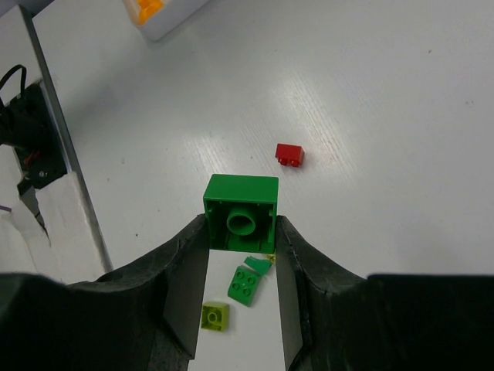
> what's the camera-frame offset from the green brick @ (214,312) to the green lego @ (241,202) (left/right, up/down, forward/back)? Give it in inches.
1.8 inches right, 6.4 inches up, 10.5 inches back
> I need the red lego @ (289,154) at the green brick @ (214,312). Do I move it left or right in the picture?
Left
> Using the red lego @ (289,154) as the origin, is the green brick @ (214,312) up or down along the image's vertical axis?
Down
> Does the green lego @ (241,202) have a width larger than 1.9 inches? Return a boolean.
False
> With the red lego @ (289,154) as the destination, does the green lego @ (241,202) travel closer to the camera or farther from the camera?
Farther
